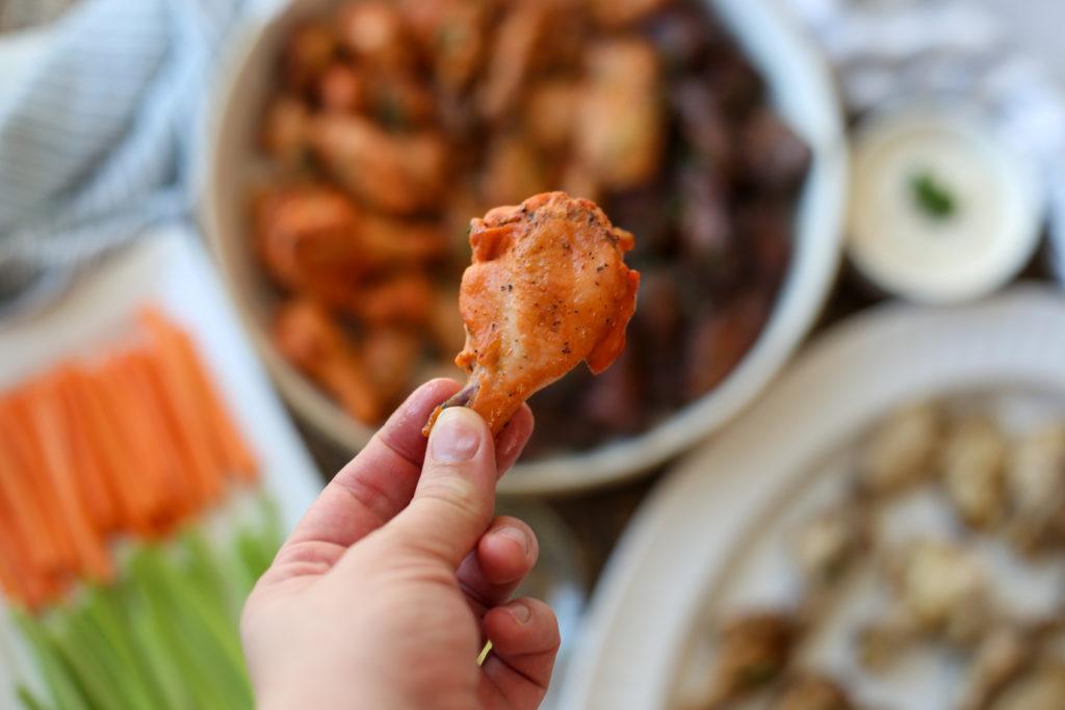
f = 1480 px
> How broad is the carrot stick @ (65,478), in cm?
1.2 cm
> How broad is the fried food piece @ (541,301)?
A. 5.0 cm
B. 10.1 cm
A
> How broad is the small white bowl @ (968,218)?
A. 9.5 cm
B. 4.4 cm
A
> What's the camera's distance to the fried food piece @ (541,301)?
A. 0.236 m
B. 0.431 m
B
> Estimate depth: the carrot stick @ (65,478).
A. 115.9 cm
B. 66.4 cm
B
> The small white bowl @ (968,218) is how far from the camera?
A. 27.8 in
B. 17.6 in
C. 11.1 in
A
